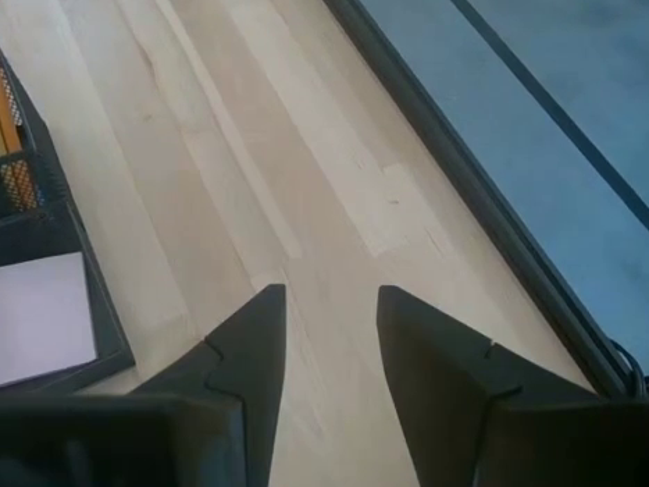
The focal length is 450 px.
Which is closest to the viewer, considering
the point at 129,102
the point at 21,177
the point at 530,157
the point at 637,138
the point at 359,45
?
the point at 21,177

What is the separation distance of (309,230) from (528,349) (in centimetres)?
17.6

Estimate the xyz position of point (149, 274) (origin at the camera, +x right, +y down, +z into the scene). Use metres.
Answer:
(-0.117, 0.021, 0.297)

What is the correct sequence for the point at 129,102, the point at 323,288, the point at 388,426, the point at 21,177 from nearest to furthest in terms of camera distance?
the point at 21,177 < the point at 388,426 < the point at 323,288 < the point at 129,102

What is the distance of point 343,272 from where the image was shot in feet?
1.070

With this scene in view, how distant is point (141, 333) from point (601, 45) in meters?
2.087

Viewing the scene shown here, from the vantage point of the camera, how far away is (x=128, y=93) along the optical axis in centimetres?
35.2

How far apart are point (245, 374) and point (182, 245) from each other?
25.9 centimetres

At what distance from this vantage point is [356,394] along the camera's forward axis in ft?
0.961

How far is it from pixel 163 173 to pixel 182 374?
0.959ft

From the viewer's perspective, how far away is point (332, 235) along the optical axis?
0.336m

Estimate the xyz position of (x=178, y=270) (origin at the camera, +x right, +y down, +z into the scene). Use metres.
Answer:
(-0.099, 0.018, 0.302)

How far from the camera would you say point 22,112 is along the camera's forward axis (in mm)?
250

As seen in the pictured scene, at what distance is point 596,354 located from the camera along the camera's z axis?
322mm

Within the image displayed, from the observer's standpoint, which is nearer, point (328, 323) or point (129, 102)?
point (328, 323)

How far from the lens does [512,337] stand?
33.1 cm

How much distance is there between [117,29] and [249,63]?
117mm

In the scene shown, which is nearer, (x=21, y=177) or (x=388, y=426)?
(x=21, y=177)

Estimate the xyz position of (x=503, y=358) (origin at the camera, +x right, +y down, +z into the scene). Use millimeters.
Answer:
(27, 18, 72)

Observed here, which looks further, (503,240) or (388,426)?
(503,240)

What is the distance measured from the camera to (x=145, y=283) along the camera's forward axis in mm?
294

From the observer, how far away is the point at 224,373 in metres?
0.065

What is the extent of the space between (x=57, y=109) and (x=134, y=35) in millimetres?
96
